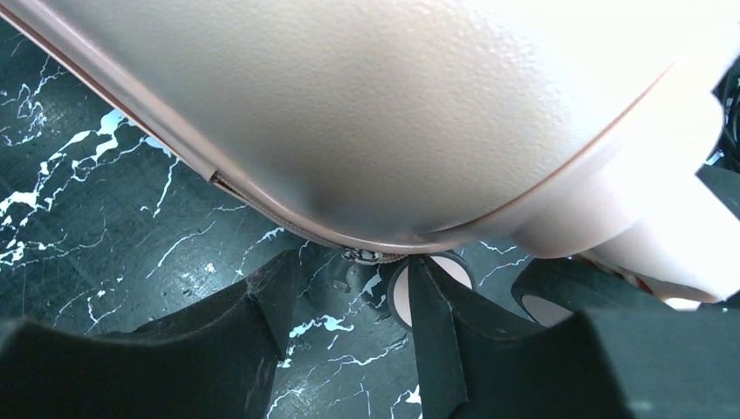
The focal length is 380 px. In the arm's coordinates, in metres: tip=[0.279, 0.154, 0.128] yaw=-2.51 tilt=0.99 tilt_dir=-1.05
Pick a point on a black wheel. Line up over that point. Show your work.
Black wheel: pixel (561, 287)
Where the gripper would land: (329, 256)
Gap right in the picture ≈ 0.046 m
Gap up in the picture ≈ -0.008 m
Picture right, in the arm's axes = (cos(yaw), sin(yaw)) = (cos(-2.51), sin(-2.51)) = (-0.807, -0.590)
Picture up, in the arm's axes = (-sin(yaw), cos(yaw)) = (0.590, -0.807)
Move = gap right × picture right + gap up × picture up = 0.046 × (-0.807, -0.590) + (-0.008) × (0.590, -0.807) = (-0.042, -0.021) m
New position = tip + move = (0.279, 0.154) + (-0.042, -0.021) = (0.237, 0.133) m
Distance to move = √((-0.042)² + (-0.021)²) = 0.047 m
Already lined up (within 0.02 m)? 0.047 ≥ 0.02, so no
